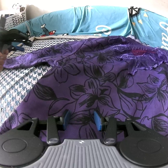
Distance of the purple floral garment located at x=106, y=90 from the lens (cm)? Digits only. 18.2
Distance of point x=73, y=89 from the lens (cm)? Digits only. 17.9
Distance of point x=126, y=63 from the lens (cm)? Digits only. 23.1
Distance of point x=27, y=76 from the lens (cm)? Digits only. 27.4
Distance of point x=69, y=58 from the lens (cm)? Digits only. 27.8
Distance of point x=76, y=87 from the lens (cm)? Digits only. 18.2
